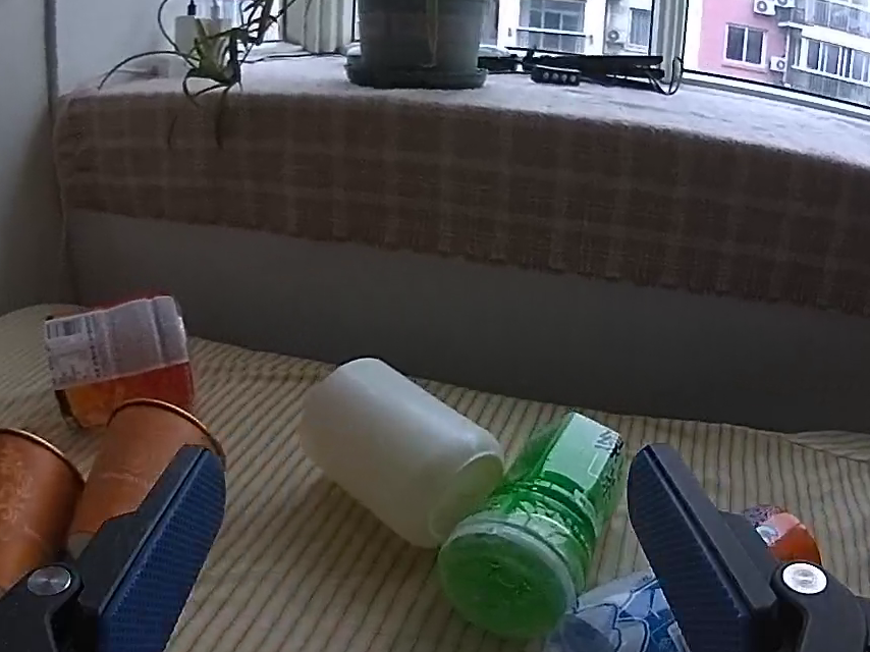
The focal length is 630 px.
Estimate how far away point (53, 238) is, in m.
0.648
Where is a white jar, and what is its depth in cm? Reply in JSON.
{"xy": [401, 451], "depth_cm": 30.0}
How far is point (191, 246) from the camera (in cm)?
61.3
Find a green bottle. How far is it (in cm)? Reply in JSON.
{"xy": [515, 561], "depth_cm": 24.5}
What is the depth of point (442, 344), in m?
0.574
